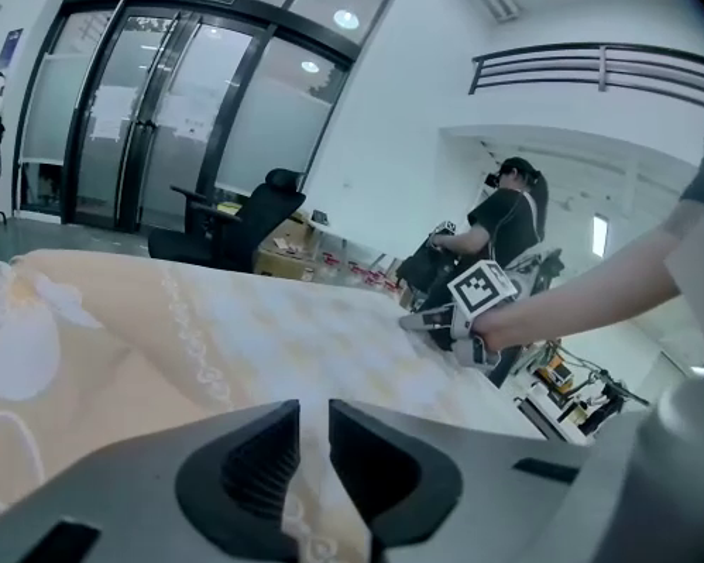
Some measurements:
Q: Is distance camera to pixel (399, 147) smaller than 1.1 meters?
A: nope
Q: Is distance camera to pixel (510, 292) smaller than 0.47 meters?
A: yep
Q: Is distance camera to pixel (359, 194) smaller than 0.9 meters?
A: nope
